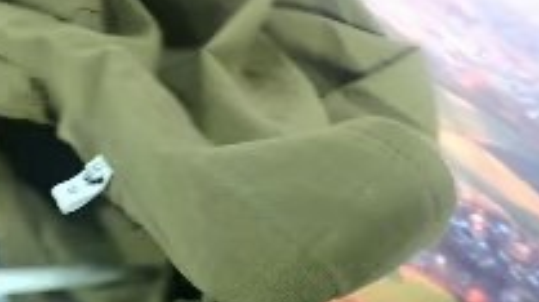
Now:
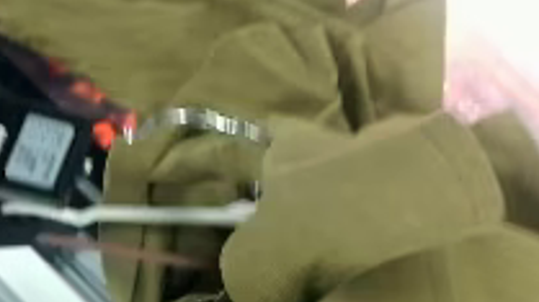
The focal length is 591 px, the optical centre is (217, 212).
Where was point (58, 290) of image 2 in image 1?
out of view
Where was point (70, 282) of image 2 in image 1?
out of view
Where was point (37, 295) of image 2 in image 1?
out of view
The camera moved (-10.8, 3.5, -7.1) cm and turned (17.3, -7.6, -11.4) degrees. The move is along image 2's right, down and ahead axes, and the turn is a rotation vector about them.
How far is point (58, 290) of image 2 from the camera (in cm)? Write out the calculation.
In image 1: out of view, so can't triangulate
Depth: about 54.0 cm
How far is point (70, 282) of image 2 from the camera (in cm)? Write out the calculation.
In image 1: out of view, so can't triangulate
Depth: about 54.2 cm
